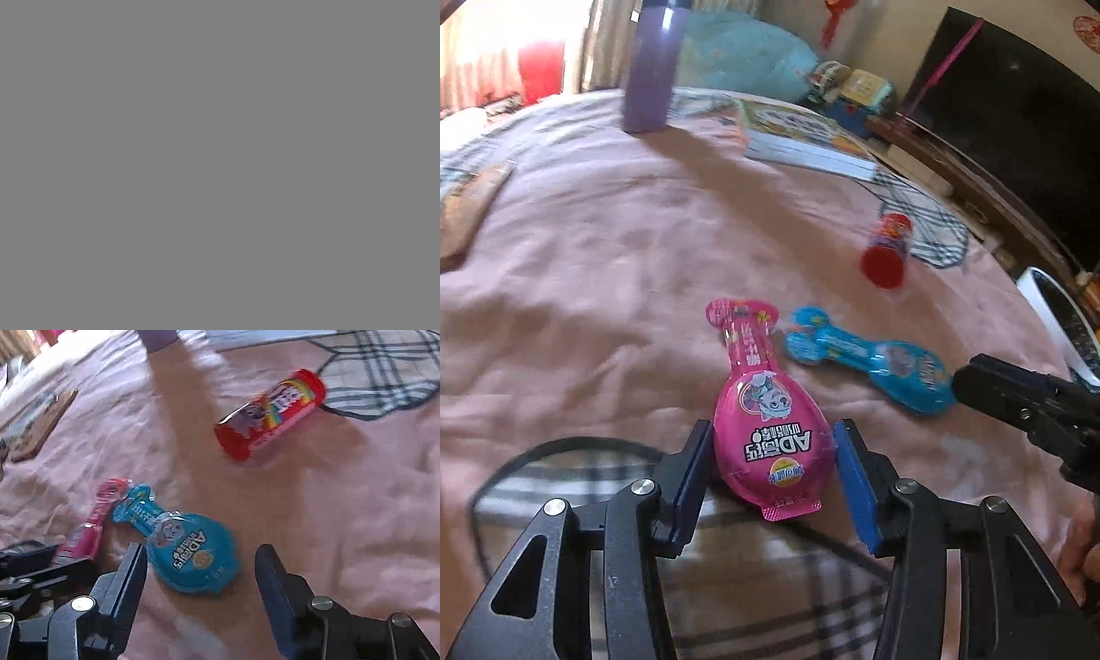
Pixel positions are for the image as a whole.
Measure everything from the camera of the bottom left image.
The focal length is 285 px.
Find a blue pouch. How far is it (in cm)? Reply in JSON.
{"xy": [187, 548], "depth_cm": 13.7}
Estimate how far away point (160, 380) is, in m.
0.329
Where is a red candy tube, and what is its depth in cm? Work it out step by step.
Position in the image: (270, 414)
Edges: (258, 396), (284, 431)
Apparent size = √((284 - 258)² + (431 - 396)²) = 44 px
True size ≈ 3.1 cm
Distance from the camera = focal length × true size / apparent size = 285 × 3.1 / 44 = 20.1 cm
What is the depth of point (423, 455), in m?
0.134
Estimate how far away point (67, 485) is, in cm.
26.1
